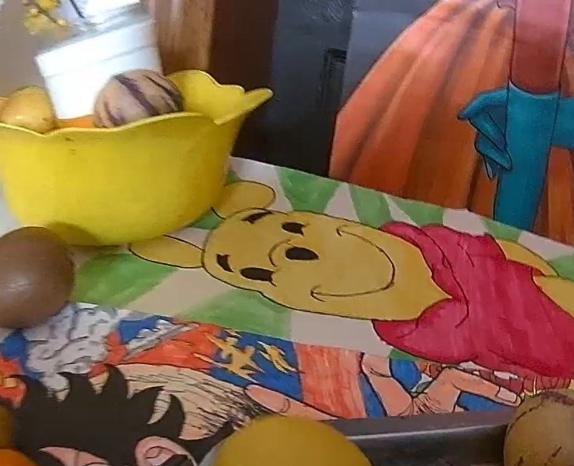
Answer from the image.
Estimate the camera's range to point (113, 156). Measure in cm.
27.6 cm

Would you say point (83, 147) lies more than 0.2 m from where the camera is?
yes

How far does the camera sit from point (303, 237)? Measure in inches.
15.1 in

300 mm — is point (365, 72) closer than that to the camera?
no

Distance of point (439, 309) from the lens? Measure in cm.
31.3 cm

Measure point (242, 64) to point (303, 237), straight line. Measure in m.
0.272 m

